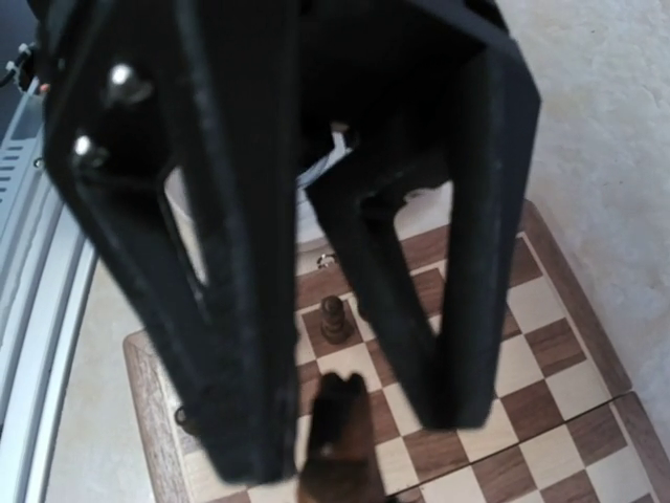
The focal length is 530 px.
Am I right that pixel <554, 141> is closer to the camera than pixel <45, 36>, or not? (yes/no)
No
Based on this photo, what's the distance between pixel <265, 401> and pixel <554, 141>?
39.3 cm
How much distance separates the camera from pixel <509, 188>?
9.9 cm
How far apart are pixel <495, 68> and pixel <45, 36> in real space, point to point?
8.9 cm
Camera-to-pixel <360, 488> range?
8.1 cm
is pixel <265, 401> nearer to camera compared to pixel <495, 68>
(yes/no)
Yes
